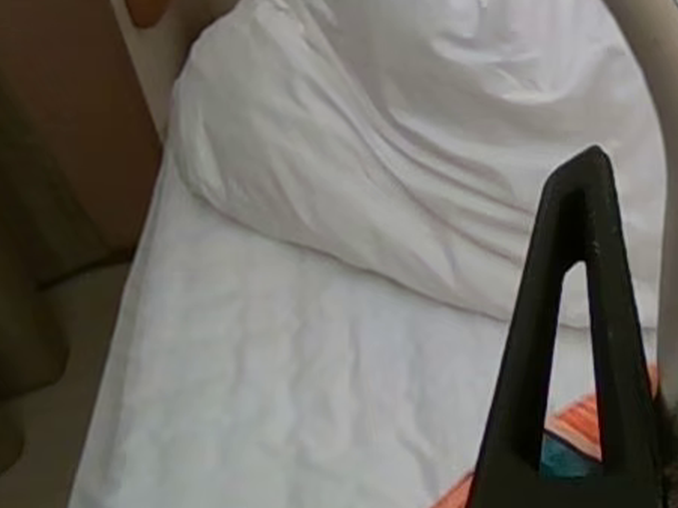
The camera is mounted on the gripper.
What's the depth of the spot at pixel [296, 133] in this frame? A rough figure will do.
about 119 cm
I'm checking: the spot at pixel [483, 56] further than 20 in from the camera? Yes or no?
yes
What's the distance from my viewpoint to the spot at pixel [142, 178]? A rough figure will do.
about 219 cm
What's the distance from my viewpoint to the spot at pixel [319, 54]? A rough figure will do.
about 120 cm
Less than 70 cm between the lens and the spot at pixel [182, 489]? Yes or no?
no
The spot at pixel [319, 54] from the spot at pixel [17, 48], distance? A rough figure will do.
about 100 cm
